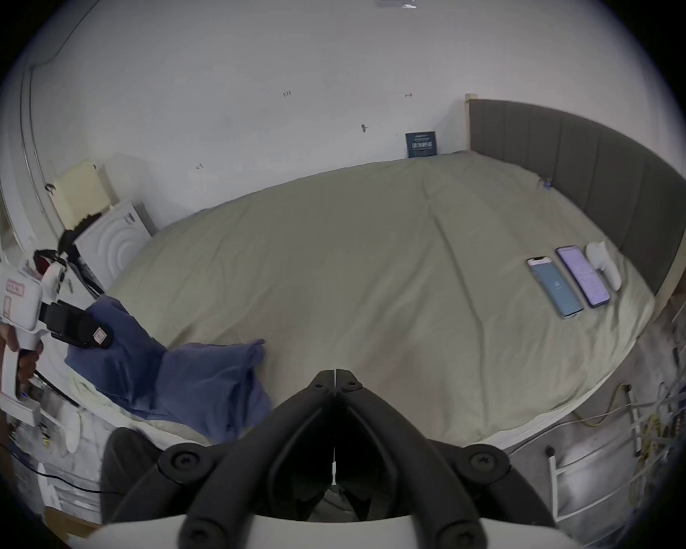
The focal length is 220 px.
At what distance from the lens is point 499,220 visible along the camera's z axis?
1.443 ft

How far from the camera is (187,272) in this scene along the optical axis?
54.9 cm

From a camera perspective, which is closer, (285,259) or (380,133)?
(285,259)

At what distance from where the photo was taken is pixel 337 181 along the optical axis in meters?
0.842

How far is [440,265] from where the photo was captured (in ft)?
1.243

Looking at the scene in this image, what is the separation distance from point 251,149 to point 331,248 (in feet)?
3.210

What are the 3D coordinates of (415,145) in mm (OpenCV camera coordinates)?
(416, -733, 1052)

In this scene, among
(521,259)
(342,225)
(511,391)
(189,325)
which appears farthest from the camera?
(342,225)

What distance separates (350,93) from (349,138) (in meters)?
0.258

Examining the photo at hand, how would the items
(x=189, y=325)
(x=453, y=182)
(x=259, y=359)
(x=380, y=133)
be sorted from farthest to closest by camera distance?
(x=380, y=133) → (x=453, y=182) → (x=189, y=325) → (x=259, y=359)

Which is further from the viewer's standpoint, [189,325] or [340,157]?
[340,157]

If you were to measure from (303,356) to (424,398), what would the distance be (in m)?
0.176

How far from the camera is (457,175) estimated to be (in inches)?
26.70

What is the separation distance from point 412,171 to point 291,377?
0.837 m

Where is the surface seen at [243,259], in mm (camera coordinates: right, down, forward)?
(-257, -41, 525)

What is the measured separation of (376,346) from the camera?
290 millimetres

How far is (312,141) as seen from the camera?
3.387ft

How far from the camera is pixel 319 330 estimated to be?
32.7cm

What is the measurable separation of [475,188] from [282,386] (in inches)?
28.61

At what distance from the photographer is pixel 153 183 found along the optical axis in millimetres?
1041

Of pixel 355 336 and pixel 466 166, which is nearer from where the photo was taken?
pixel 355 336

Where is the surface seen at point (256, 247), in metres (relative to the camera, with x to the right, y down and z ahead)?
(-0.236, -0.074, 0.556)

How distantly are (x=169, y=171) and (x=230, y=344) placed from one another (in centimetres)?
141.6
